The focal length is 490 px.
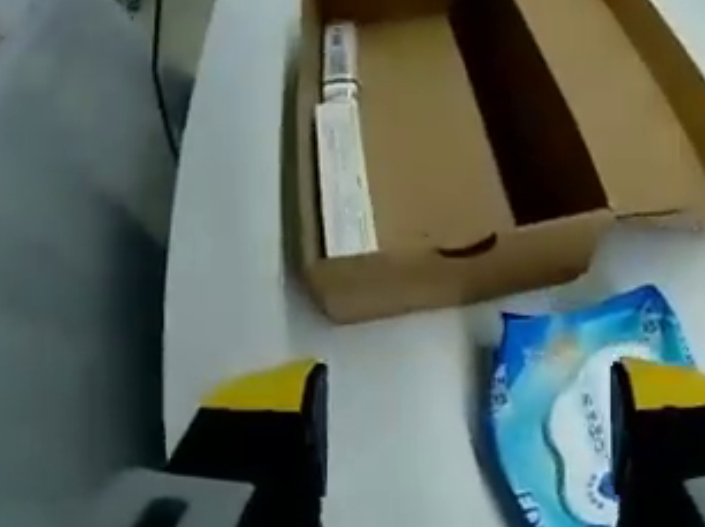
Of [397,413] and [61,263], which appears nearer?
[397,413]

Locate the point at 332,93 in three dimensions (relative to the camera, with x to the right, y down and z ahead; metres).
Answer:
(-0.018, -0.127, 0.352)

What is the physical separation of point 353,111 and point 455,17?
0.195 m

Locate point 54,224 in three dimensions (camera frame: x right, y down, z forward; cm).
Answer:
(-22.1, -1.4, 30.8)

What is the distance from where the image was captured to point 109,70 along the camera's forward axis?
0.350m

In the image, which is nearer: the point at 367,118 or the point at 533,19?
the point at 533,19

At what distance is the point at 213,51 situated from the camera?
0.441 meters

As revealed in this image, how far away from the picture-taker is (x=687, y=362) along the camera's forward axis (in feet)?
0.725

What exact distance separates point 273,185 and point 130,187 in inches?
5.01

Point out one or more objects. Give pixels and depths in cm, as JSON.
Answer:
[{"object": "blue wipes pack", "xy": [574, 472], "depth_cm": 21.4}, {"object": "shoe box", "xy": [489, 109], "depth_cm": 35.7}]

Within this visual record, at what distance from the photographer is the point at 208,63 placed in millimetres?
435

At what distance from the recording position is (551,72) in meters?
0.256

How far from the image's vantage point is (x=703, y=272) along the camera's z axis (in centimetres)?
27.4

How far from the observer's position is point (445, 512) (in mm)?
250

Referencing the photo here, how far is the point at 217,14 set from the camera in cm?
46.9

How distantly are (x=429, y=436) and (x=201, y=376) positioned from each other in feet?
0.484

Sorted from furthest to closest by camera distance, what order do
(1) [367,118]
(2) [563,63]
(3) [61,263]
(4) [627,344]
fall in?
(1) [367,118] → (3) [61,263] → (2) [563,63] → (4) [627,344]

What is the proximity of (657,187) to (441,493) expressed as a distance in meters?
0.223
